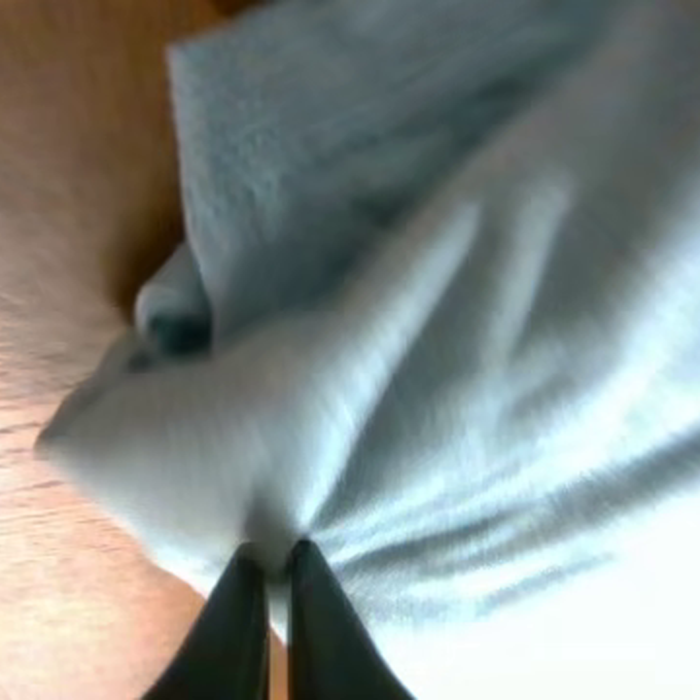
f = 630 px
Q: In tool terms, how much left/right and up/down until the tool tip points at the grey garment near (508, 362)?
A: 4.7cm to the right and 1.3cm up, then it's aligned.
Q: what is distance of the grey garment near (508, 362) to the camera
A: 12.9cm.
